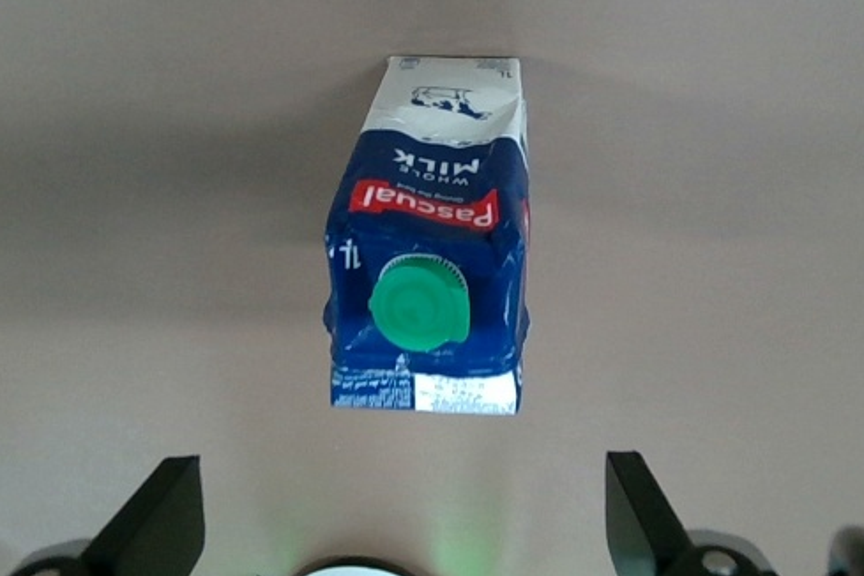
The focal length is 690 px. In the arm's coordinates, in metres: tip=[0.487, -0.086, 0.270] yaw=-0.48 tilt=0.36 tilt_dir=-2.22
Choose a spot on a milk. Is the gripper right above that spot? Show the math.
Milk: at (426, 257)
Spot straight below the gripper: (426, 300)
Offset right in the image: about 0.000 m
Offset up in the image: about 0.009 m
Image right, in the arm's axes = (cos(yaw), sin(yaw)) = (cos(-0.48), sin(-0.48)) = (0.887, -0.462)
Image up, in the arm's axes = (-sin(yaw), cos(yaw)) = (0.462, 0.887)
Move = offset right * image right + offset up * image up = 0.000 * (0.887, -0.462) + 0.009 * (0.462, 0.887) = (0.004, 0.008) m
Goal = tip + move = (0.487, -0.086) + (0.004, 0.008) = (0.491, -0.078) m
Distance to move = sqrt(0.004^2 + 0.008^2) = 0.009 m
Lined up (within 0.02 m)? 0.009 < 0.02, so yes
